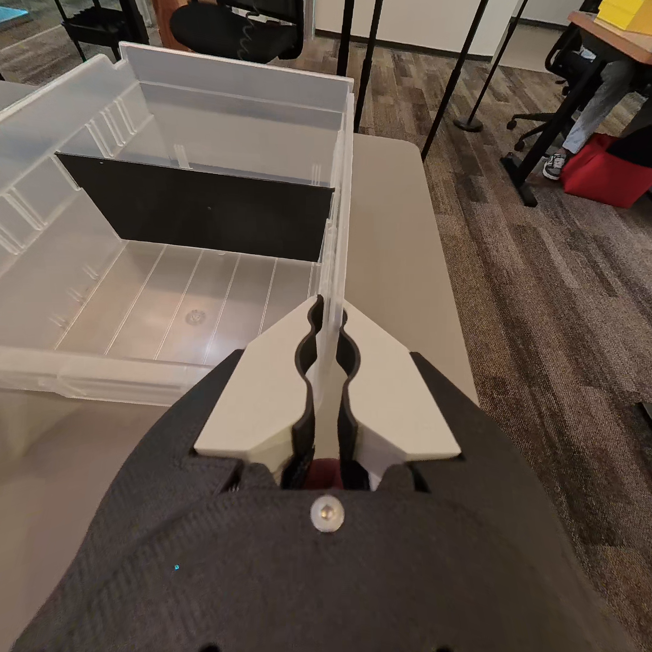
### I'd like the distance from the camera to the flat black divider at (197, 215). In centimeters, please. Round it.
~23 centimeters

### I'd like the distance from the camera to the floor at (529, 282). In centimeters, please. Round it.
~136 centimeters

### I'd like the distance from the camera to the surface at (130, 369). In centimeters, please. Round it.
~14 centimeters

